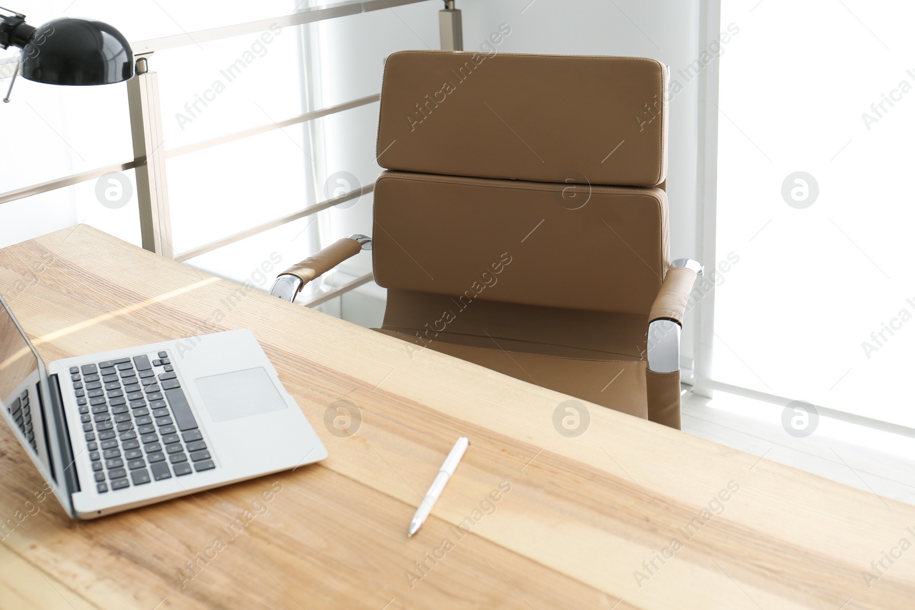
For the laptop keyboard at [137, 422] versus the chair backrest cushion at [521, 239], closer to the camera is the laptop keyboard.
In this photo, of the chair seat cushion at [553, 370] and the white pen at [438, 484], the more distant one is the chair seat cushion.
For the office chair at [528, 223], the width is 0.60 m.
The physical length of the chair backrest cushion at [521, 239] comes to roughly 0.50 m.
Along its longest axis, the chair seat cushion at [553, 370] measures 0.48 m.
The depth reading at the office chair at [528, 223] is 2.09 m.
